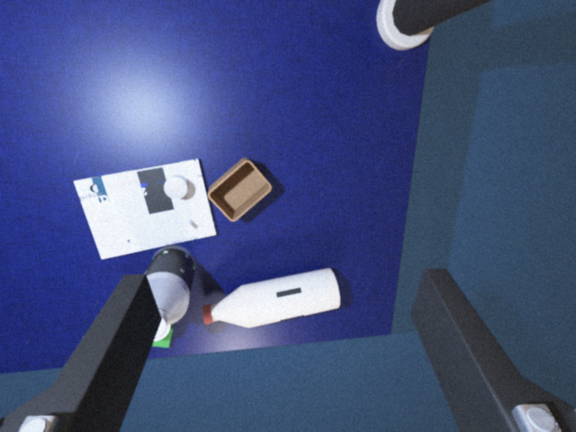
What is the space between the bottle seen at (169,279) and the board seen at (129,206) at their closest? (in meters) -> Approximately 0.005m.
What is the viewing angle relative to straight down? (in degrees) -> Approximately 19 degrees.
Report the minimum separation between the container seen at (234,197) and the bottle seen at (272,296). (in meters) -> Approximately 0.118m.
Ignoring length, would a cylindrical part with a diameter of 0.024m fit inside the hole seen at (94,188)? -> No.
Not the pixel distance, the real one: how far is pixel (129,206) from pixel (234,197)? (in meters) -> Approximately 0.154m.
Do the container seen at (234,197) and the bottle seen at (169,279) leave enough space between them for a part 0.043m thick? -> Yes.
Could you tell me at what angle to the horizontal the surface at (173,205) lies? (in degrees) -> Approximately 0 degrees.
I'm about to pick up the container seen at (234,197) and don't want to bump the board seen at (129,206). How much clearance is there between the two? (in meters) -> Approximately 0.005m.
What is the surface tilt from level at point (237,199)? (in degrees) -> Approximately 1 degree.
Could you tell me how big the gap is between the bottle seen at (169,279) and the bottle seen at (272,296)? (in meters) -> Approximately 0.040m.
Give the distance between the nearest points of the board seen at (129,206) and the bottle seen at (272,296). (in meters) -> Approximately 0.095m.
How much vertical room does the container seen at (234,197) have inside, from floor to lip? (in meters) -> Approximately 0.050m.
